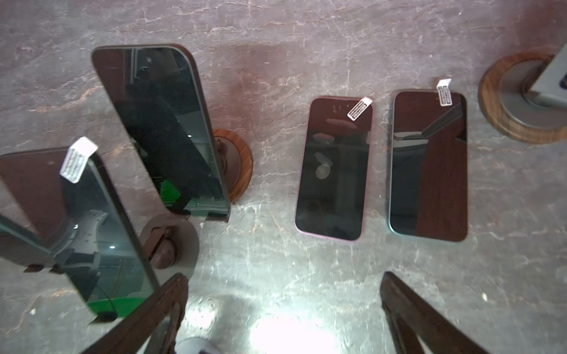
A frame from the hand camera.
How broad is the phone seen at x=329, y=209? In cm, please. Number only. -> 6.9
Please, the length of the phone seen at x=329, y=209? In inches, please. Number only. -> 5.8
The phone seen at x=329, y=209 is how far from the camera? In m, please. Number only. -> 0.212
